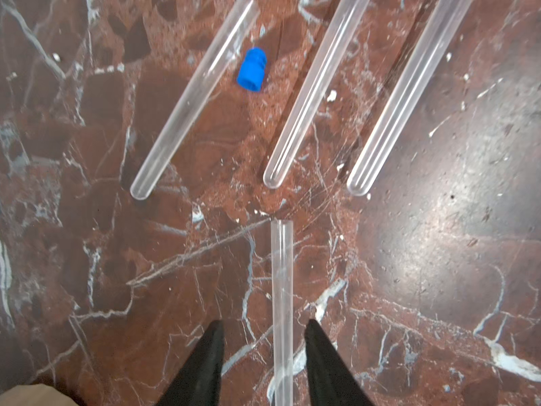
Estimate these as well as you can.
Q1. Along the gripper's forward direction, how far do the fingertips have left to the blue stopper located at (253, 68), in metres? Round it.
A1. Approximately 0.10 m.

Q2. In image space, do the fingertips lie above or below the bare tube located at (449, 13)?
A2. The fingertips appear below the bare tube located at (449, 13) in the image.

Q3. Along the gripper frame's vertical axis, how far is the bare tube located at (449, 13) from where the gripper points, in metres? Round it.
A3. The up/down move of the end effector in its own frame that lines it up with the bare tube located at (449, 13) is 0.12 m up.

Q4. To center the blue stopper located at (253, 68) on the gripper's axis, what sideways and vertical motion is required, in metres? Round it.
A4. It's 0.01 m left and 0.09 m up in the gripper's frame.

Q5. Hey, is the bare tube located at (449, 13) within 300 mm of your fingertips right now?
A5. yes

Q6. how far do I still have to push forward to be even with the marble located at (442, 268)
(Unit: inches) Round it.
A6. About 2 in.

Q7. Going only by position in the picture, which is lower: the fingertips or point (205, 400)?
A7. Point (205, 400) is lower in the picture.

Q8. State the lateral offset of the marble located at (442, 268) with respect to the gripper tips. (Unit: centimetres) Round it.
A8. My estimate is 11 cm right.

